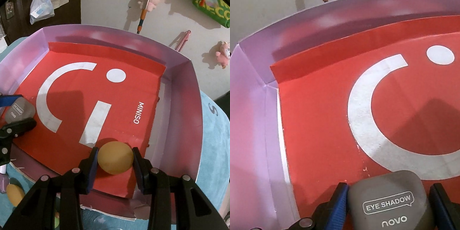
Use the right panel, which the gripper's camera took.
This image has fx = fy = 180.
Operator: Work out how far the pink-walled box at pixel (242, 118) is from the camera's viewpoint. (Unit: inches) Roughly is fine. Write numbers in words.
Robot: Five inches
Operator: Can you estimate how far the pink-walled box at pixel (242, 118) is from the spot at (287, 31), in inches? Roughly is fine. Write numbers in words.
Robot: Four inches
Operator: What's the z-distance of the grey eye shadow case at pixel (390, 212) from the camera, in inches? Roughly is fine. Write numbers in words.
Robot: Three inches
Operator: Does the gap between the lens and the spot at (265, 34) exceed 10 inches?
Robot: No
Operator: which one is more distant the spot at (420, 214) or the spot at (287, 31)
Robot: The spot at (287, 31)
Operator: Along the viewing direction, how far away is the spot at (455, 43), in inches? Roughly is fine. Write numbers in words.
Robot: Seven inches
